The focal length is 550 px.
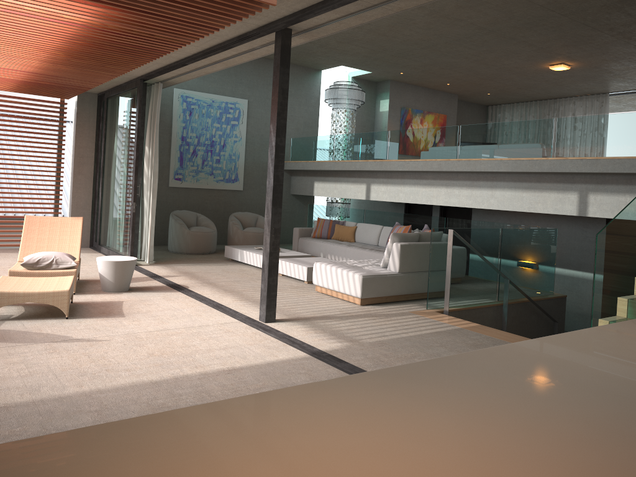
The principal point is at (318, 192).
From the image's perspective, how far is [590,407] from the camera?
1.26 meters

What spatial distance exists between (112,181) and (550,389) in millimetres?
9208

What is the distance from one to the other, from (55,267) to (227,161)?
6131 millimetres

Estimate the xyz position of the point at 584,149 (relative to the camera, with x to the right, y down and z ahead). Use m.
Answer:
(3.54, -0.57, 7.29)

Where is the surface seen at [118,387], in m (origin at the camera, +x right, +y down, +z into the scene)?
(-1.32, 1.29, 3.62)

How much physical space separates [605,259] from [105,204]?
8.13 meters

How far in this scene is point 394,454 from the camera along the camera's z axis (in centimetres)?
97

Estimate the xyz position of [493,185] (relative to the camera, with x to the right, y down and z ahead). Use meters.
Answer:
(2.73, -0.11, 8.53)

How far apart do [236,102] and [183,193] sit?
235cm

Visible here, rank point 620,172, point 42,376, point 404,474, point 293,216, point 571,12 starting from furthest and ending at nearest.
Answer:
point 293,216 > point 571,12 > point 620,172 > point 42,376 > point 404,474

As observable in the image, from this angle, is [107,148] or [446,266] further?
[107,148]

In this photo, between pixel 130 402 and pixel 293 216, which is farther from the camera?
pixel 293 216

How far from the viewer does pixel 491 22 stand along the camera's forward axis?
913cm

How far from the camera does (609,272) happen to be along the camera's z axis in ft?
15.7

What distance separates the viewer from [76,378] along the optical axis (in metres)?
3.74

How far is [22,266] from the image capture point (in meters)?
6.16

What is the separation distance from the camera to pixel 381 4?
459 centimetres

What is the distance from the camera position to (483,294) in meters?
7.17

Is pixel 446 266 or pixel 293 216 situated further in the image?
pixel 293 216

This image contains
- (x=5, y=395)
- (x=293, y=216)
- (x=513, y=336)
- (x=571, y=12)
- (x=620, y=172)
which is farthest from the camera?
(x=293, y=216)

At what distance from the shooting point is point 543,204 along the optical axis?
783 centimetres

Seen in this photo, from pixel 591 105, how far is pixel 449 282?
10.6m

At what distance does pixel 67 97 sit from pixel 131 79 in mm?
1906
